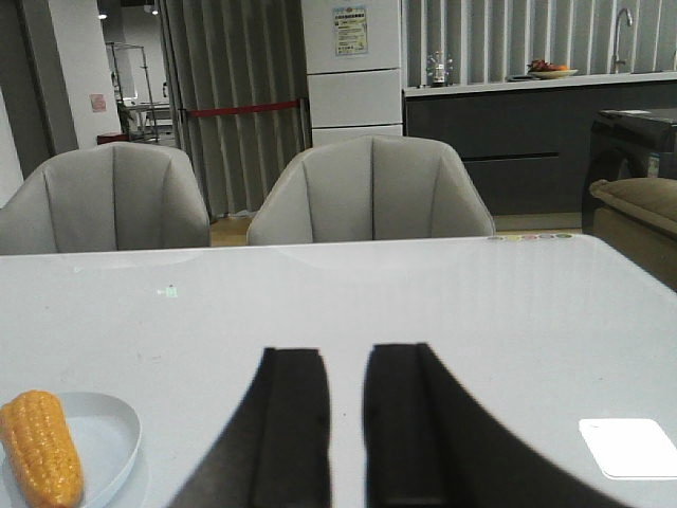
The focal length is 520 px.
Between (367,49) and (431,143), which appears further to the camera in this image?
(367,49)

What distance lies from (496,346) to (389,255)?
31.8 cm

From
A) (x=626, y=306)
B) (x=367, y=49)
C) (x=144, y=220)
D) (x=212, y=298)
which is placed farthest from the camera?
(x=367, y=49)

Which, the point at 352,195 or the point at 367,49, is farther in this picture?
the point at 367,49

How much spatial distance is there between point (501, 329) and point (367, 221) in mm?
539

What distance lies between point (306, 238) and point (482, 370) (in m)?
0.613

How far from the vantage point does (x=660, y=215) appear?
134.1 cm

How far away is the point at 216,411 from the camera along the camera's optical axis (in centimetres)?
47.0

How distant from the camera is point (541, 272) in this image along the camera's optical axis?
735 millimetres

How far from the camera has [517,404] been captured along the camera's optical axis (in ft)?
1.482

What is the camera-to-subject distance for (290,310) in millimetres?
667

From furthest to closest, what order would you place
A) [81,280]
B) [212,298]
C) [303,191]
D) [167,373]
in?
[303,191] → [81,280] → [212,298] → [167,373]

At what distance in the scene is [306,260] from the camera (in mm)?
846

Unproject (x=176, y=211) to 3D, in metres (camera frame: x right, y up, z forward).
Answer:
(-0.353, 0.068, 1.158)

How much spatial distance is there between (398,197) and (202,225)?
42.2cm

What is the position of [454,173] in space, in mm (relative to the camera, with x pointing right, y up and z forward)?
(234, 135, 1023)

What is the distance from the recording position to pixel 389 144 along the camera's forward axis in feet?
3.568

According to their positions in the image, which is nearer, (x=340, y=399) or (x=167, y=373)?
(x=340, y=399)

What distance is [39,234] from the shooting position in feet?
3.865

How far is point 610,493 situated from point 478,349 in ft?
0.661

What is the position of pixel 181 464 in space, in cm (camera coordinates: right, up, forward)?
(-11.9, -17.2, 40.8)

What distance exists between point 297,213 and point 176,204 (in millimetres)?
294

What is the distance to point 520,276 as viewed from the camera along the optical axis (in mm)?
727
